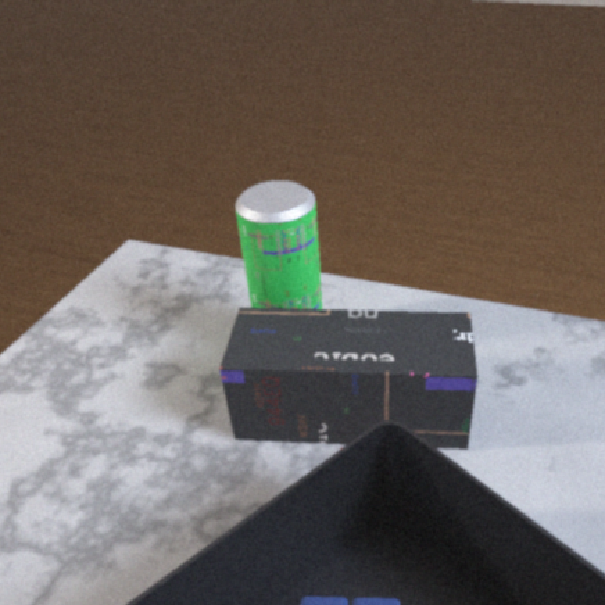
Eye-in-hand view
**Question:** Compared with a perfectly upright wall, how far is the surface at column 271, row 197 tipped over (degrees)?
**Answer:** Approx. 90 deg

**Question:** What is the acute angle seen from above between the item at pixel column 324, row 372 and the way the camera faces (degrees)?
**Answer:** Approx. 79 deg

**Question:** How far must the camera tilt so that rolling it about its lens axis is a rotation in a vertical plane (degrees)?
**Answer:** Approx. 37 deg

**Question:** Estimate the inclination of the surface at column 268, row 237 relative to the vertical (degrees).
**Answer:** Approx. 0 deg

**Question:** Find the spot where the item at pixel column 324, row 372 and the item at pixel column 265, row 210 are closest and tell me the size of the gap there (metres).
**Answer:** Approx. 0.008 meters

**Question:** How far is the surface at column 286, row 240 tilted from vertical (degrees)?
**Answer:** Approx. 0 deg

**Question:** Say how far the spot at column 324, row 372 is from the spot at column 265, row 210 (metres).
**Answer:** Approx. 0.111 meters

